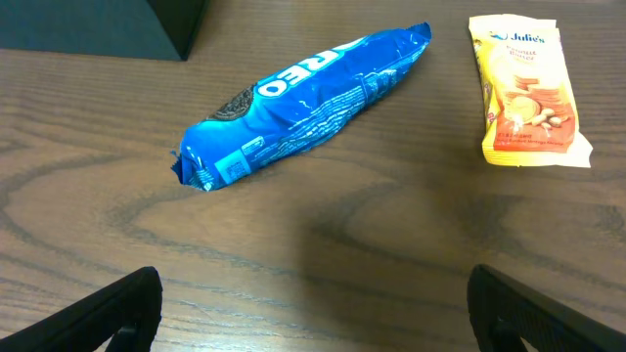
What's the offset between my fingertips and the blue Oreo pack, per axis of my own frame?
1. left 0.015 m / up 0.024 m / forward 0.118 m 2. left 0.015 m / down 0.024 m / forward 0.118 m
1
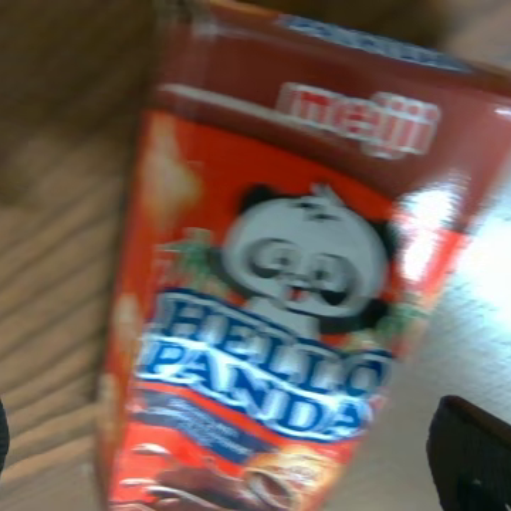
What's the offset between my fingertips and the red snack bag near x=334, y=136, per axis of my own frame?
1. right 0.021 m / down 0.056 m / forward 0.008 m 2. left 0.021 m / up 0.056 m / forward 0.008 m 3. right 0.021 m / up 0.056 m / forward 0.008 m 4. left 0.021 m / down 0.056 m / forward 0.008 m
3
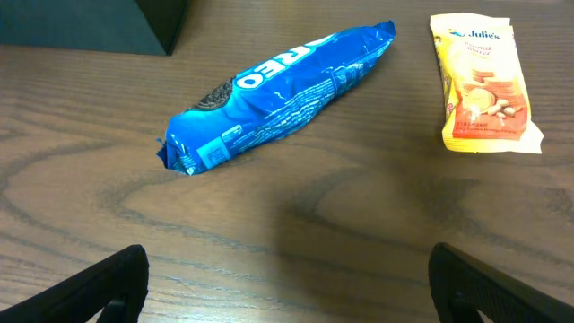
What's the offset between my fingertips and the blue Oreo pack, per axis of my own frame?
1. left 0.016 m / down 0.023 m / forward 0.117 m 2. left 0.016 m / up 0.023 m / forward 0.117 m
2
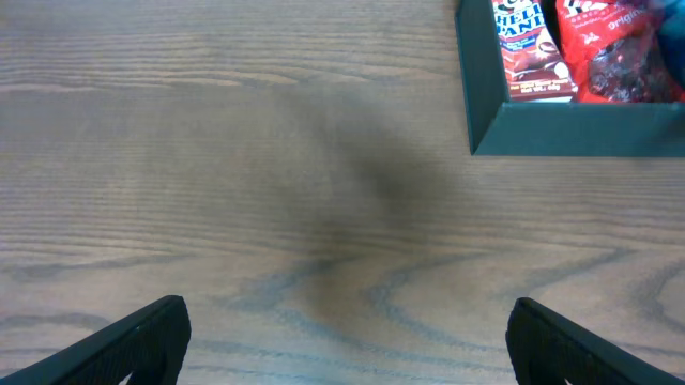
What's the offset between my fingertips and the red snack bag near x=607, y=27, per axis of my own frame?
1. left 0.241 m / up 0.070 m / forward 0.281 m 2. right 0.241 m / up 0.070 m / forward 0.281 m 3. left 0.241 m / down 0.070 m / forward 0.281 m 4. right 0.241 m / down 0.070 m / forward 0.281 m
2
